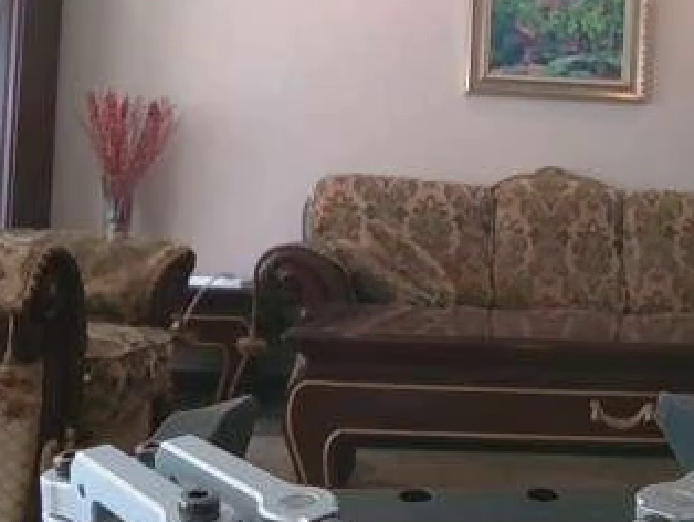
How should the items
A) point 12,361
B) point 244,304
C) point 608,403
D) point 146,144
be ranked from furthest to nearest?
1. point 146,144
2. point 244,304
3. point 608,403
4. point 12,361

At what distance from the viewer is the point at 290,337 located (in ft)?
5.467

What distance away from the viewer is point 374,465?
2629mm

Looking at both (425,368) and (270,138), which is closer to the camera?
(425,368)

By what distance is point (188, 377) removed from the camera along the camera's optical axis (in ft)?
11.385

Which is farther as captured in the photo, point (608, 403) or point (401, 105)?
point (401, 105)

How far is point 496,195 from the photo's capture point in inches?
136.38

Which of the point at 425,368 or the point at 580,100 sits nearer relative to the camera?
the point at 425,368

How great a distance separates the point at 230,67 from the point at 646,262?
189.4 centimetres

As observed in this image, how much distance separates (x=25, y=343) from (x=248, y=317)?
58.35 inches

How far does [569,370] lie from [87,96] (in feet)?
8.898

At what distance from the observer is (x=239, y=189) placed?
371.1 centimetres

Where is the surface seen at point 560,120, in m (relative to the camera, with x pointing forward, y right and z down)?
(3.656, 0.919, -0.605)

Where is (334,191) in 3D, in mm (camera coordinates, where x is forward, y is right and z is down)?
(3436, -42, -278)

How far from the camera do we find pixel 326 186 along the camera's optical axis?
3445 mm

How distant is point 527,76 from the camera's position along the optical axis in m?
3.663

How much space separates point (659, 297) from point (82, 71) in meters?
2.539

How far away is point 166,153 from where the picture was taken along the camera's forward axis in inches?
146.44

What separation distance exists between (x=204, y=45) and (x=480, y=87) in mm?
1189

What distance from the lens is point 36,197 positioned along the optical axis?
3575 millimetres

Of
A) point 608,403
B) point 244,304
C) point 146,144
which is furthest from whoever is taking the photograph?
point 146,144

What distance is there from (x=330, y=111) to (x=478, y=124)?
634mm

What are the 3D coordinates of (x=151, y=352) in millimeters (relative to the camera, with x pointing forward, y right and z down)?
(1989, -430, 201)
